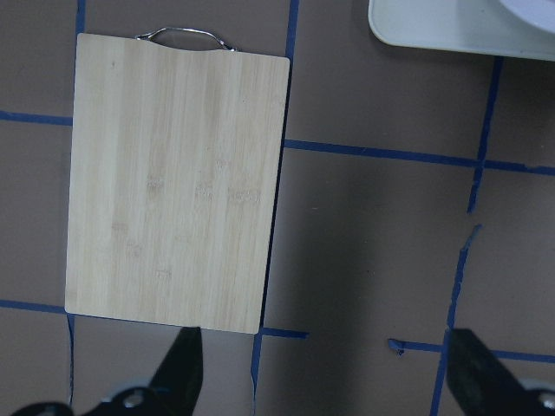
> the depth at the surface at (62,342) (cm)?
51.6 centimeters
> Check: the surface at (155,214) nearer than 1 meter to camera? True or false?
true
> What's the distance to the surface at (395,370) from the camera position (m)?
0.517 meters
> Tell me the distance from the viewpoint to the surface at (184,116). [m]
0.466 meters
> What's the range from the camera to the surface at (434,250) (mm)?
489 millimeters
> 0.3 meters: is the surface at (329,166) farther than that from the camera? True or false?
true
